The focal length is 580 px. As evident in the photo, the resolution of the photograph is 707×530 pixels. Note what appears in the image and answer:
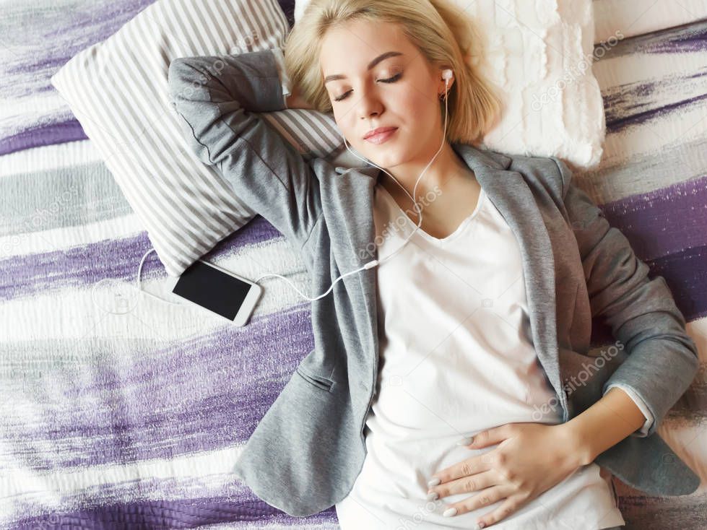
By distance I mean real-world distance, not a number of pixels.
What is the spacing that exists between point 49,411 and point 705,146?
1571mm

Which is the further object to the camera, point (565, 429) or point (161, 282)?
point (161, 282)

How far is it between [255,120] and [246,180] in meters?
0.13

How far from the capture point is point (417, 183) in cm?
125

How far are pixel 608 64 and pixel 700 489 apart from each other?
96 cm

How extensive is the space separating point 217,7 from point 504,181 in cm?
71

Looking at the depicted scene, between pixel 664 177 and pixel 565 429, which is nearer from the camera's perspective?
pixel 565 429

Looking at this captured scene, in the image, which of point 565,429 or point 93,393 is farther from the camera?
point 93,393

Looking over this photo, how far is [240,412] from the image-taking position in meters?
1.27

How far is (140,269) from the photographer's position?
4.34 ft

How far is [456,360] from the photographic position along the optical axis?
110 centimetres

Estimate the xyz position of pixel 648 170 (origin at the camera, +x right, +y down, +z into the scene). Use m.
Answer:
(0.66, -0.21, 1.31)

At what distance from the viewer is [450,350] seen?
111 cm

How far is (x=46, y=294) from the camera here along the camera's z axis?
133cm

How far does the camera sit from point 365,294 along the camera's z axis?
3.68 feet

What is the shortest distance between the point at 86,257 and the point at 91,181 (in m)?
0.18

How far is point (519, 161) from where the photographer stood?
1.26 metres

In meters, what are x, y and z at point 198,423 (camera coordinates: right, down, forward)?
(-0.34, 0.35, 1.27)

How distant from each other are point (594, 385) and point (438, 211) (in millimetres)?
482

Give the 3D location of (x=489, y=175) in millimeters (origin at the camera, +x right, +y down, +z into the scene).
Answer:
(286, -187, 1220)

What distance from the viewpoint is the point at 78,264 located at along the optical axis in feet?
4.38
